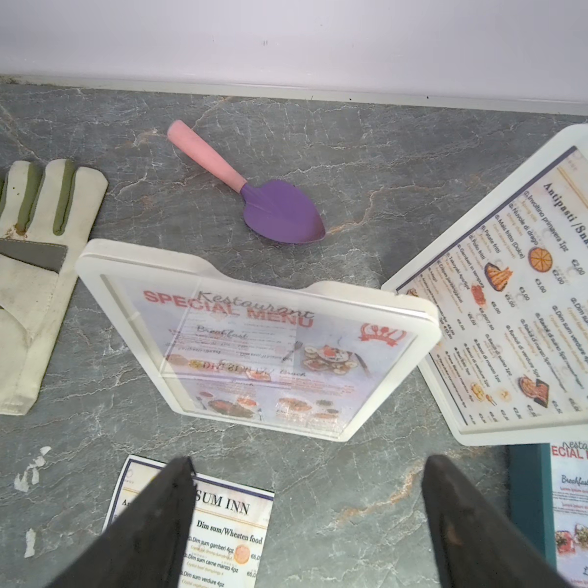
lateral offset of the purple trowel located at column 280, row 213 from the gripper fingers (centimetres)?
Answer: left by 2.5 cm
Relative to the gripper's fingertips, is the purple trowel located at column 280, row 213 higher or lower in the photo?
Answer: higher
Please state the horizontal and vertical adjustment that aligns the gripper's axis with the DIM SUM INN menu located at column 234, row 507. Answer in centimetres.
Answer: left by 6.1 cm, then down by 21.4 cm
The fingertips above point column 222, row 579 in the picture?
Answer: yes
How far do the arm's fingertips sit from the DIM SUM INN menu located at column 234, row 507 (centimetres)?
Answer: around 25.4 cm
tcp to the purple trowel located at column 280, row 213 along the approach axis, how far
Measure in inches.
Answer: around 12.6 in
